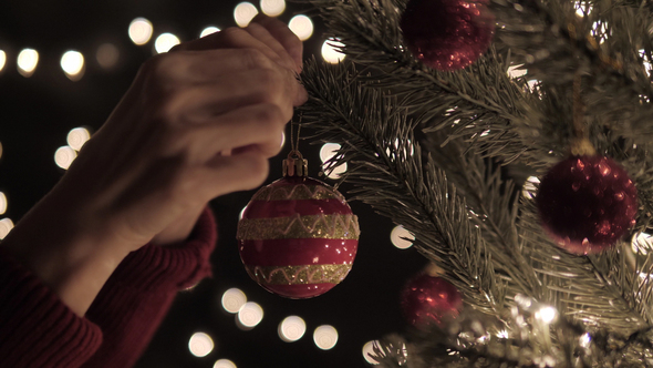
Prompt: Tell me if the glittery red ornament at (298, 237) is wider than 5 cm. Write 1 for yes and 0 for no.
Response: 1

